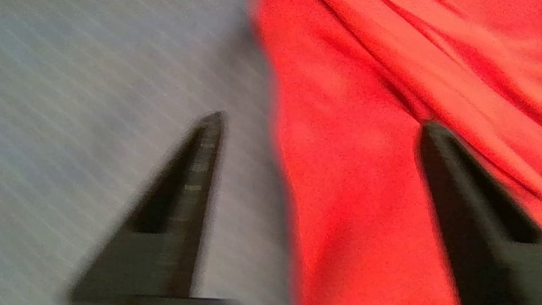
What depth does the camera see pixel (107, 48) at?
16.9 centimeters
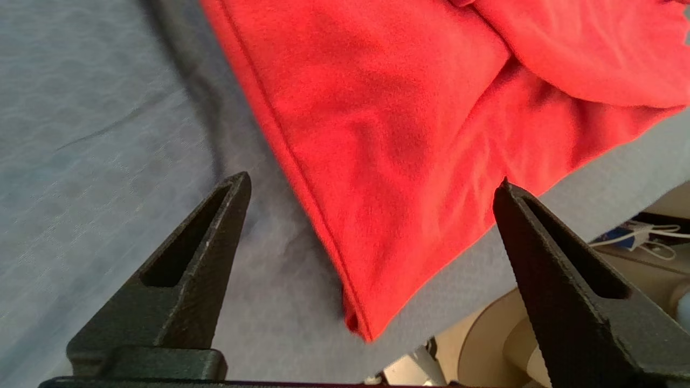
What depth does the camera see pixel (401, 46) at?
13.2 centimeters
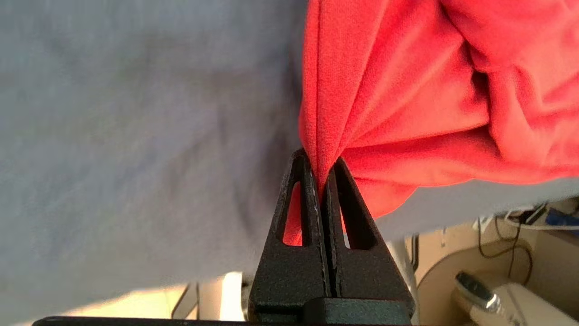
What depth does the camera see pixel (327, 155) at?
10.8 centimeters
